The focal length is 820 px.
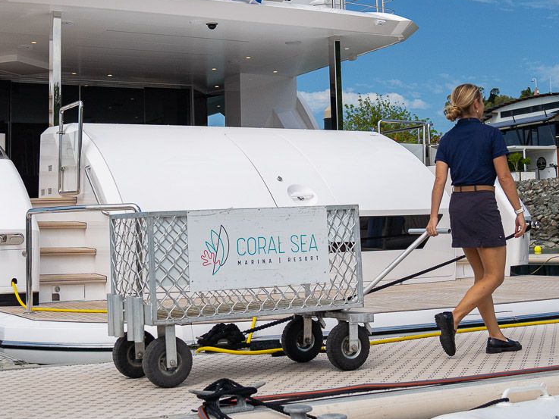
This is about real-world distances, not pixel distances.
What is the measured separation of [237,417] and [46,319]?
122 inches

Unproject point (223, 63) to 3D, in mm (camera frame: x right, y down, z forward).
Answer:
(-786, -2051, 11564)

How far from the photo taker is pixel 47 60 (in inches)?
458

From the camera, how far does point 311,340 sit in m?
4.71

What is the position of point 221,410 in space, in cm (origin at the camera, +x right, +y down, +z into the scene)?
(-22, 75, 306)

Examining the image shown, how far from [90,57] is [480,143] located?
7.65m

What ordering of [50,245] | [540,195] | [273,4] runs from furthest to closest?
[540,195], [273,4], [50,245]

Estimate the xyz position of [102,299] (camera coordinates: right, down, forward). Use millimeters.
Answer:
(-1543, 789, 7233)

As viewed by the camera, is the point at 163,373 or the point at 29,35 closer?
the point at 163,373

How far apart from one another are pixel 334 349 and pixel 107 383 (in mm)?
1202

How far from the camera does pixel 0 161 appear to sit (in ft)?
25.0

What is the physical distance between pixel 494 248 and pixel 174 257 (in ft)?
5.97

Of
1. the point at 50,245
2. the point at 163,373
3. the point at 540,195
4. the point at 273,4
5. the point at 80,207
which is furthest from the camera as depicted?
the point at 540,195

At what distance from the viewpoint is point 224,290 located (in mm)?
4191

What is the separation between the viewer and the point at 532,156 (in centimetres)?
4956

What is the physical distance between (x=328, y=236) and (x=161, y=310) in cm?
100

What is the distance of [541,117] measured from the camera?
50.1 metres

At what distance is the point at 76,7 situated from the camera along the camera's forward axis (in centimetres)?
872

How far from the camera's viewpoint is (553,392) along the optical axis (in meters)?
3.41

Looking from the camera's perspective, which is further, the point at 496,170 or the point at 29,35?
the point at 29,35

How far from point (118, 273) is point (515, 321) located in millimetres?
3092

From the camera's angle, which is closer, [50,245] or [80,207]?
[80,207]

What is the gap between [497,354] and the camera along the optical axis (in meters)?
4.68
